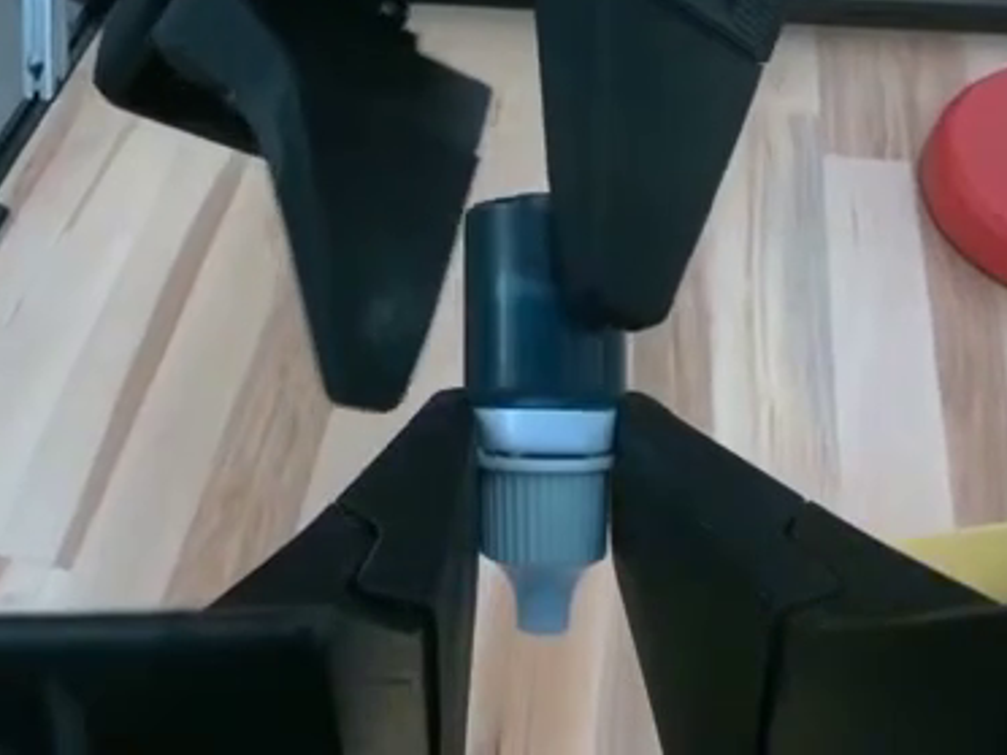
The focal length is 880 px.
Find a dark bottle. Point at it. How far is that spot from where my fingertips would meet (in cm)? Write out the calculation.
Where the fingertips would meet: at (540, 423), depth ≈ 10.9 cm
Dark bottle: at (534, 334), depth ≈ 9.8 cm
Ahead = object depth − fingertip depth = 9.8 − 10.9 = -1.1 cm
Right of the fingertips ≈ -0.2 cm
Down from the fingertips ≈ -1.2 cm
Distance = √(ahead² + right² + down²) = √((-1.1)² + (-0.2)² + (-1.2)²) = 1.6 cm
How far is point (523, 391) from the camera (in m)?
0.097
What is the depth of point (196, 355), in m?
0.424
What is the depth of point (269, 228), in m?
0.467
